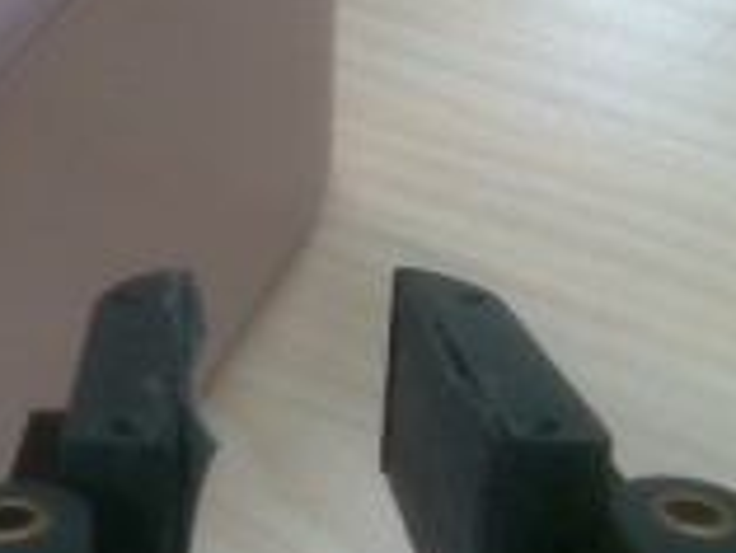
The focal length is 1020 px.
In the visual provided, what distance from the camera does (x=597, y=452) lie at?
7.6cm

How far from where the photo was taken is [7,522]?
6.8 centimetres

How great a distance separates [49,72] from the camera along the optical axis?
121mm

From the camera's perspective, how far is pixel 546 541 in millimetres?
77

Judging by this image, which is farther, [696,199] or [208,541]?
[696,199]

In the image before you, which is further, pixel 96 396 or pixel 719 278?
pixel 719 278

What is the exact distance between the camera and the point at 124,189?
0.495ft

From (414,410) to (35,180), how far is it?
64 millimetres

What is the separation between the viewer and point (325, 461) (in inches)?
8.38

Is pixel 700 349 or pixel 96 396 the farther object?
pixel 700 349

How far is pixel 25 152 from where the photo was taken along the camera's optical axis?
12.4 cm

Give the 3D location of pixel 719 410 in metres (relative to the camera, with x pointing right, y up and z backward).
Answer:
(0.070, -0.027, -0.221)

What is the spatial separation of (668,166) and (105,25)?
16.3cm

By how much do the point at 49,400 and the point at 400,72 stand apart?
145 millimetres

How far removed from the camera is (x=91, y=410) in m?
0.076

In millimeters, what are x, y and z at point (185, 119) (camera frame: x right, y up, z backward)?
(-29, 25, -160)

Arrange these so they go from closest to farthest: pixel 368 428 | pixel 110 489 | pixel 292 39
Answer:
pixel 110 489, pixel 292 39, pixel 368 428

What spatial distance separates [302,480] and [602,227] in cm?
9.1

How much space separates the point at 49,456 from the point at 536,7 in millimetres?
229

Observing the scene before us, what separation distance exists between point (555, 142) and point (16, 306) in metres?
0.156

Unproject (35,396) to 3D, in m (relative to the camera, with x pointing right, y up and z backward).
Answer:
(-0.052, -0.019, -0.152)

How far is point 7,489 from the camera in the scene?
70 millimetres

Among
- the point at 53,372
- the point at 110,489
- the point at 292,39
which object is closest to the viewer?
the point at 110,489
